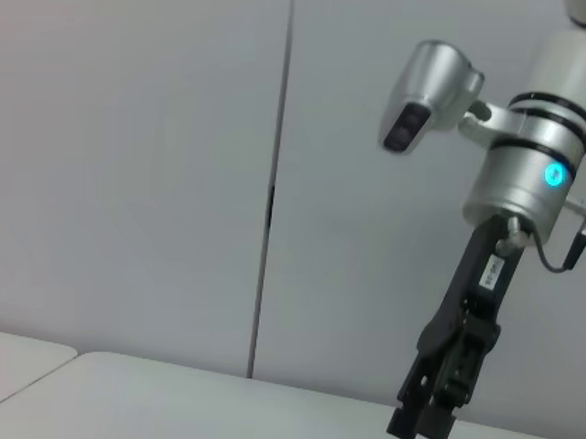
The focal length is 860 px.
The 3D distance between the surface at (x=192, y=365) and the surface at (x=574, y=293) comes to 38.9cm.
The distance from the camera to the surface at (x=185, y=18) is 86.5cm.
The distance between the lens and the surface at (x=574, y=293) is 82.9cm.
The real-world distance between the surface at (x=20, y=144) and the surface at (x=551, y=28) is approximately 54.2cm.
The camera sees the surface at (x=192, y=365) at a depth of 90.6cm.
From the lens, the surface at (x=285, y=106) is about 85.6cm away.
